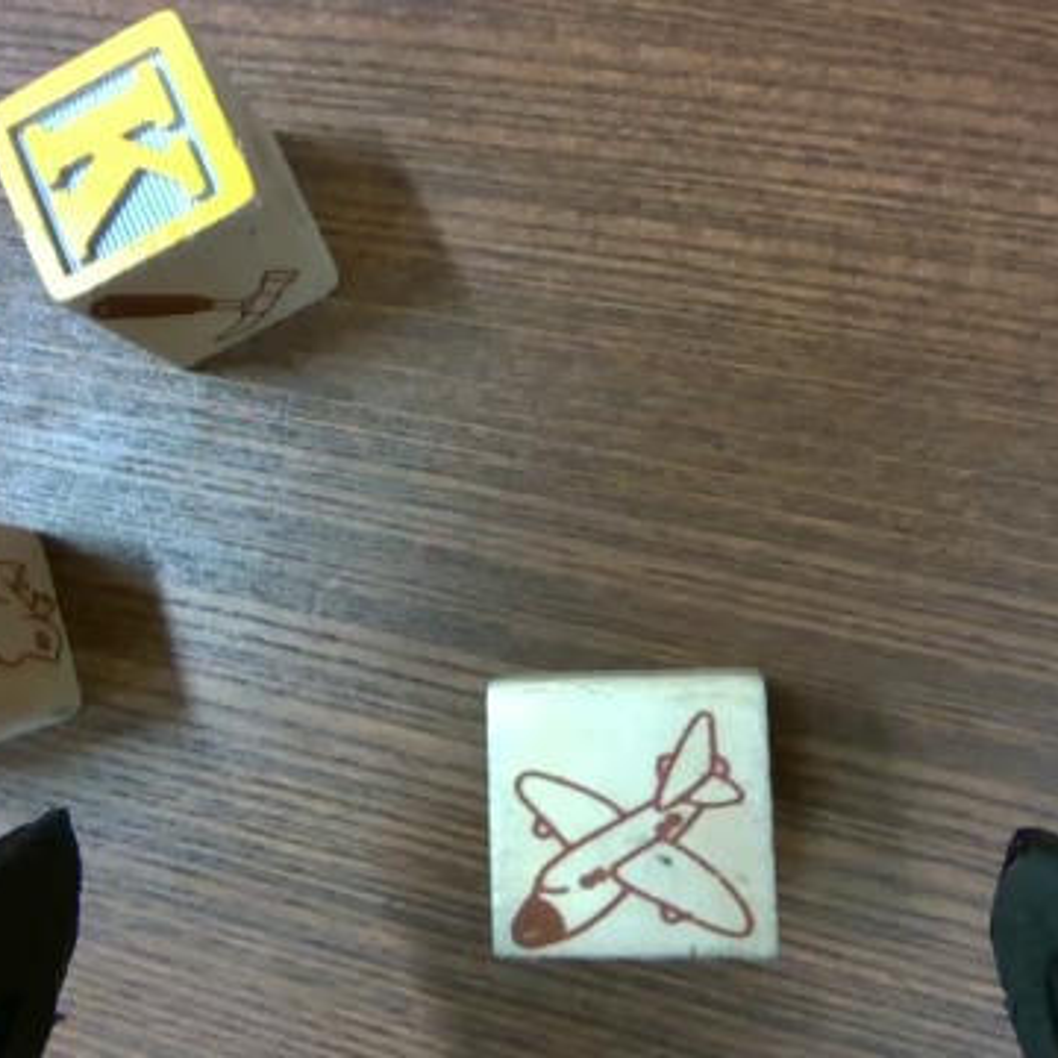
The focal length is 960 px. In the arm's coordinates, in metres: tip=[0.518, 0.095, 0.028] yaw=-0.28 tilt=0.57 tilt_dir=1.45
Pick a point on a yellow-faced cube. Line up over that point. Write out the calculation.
Yellow-faced cube: pixel (151, 189)
Spot straight below the gripper: (541, 862)
Error right in the image ≈ -0.049 m
Error up in the image ≈ 0.077 m
Image right, in the arm's axes = (cos(yaw), sin(yaw)) = (cos(-0.28), sin(-0.28)) = (0.961, -0.276)
Image up, in the arm's axes = (-sin(yaw), cos(yaw)) = (0.276, 0.961)
Move = error right × image right + error up × image up = -0.049 × (0.961, -0.276) + 0.077 × (0.276, 0.961) = (-0.026, 0.088) m
New position = tip + move = (0.518, 0.095) + (-0.026, 0.088) = (0.492, 0.183) m
Length of the move = √((-0.026)² + 0.088²) = 0.092 m
Lined up already (within 0.02 m)? 0.092 ≥ 0.02, so no
